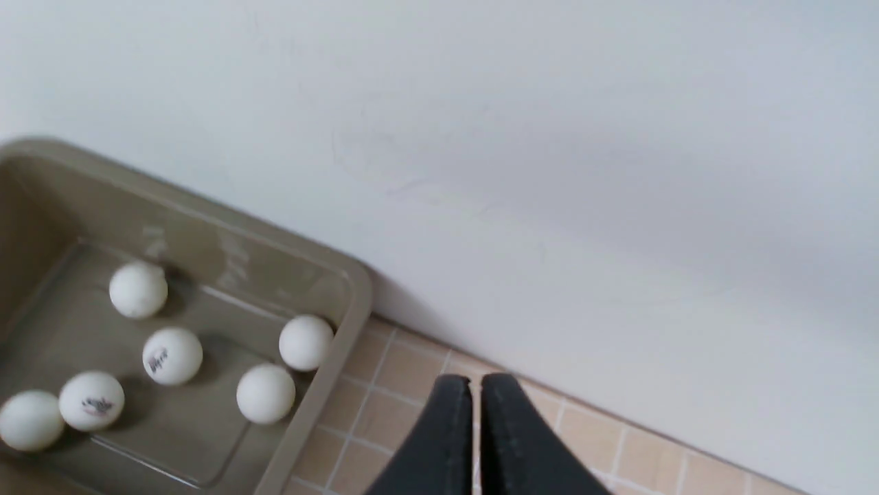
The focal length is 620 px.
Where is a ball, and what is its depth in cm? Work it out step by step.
Location: (31, 421)
Edges: (32, 390), (32, 452)
Span in the image = 452 - 390 = 62 px
True span ≈ 4.1 cm
Distance = focal length × true span / span in the image = 620 × 4.1 / 62 = 41.0 cm
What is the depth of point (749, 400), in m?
0.366
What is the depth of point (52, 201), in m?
0.476
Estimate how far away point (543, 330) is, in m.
0.401
